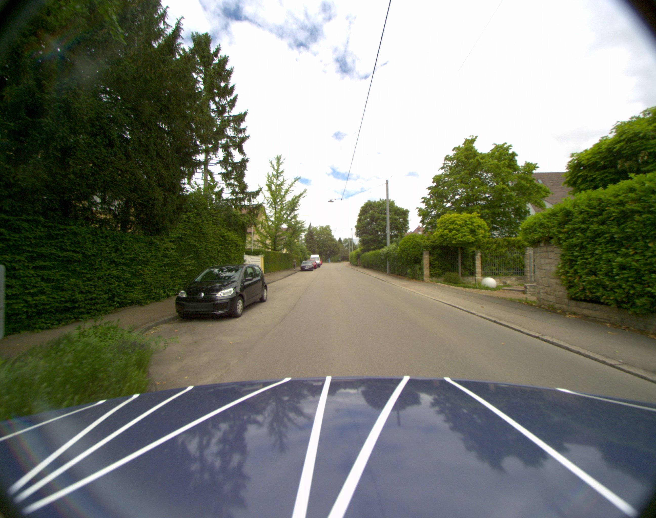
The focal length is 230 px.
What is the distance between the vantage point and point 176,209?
8363 millimetres

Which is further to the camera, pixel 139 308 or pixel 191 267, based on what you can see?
pixel 191 267

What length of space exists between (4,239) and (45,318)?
1690mm

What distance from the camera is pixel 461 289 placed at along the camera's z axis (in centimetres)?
1240

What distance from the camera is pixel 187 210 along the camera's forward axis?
9.91 meters

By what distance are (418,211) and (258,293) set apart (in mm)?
17918

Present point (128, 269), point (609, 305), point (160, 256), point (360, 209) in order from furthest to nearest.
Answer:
point (360, 209), point (160, 256), point (128, 269), point (609, 305)

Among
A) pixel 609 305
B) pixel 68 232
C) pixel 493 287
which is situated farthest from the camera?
pixel 493 287

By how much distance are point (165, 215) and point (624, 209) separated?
37.6ft

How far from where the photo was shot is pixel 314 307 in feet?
26.6

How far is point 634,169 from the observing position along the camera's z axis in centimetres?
526

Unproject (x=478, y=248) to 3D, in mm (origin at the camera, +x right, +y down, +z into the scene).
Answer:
(9841, -854, 15187)

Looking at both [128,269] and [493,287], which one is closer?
[128,269]

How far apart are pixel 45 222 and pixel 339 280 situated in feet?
47.6

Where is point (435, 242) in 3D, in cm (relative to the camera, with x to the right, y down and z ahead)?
(677, -121, 1467)

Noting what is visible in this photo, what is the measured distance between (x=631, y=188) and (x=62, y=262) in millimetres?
11785

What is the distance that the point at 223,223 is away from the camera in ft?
43.6

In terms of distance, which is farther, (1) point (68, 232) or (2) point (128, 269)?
(2) point (128, 269)

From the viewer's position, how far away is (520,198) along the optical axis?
52.2 ft

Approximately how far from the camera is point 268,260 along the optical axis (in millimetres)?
22980

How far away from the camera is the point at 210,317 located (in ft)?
19.4

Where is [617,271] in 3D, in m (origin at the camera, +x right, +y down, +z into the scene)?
(5.77, 0.20, 4.62)

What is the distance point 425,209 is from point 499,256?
25.1 feet
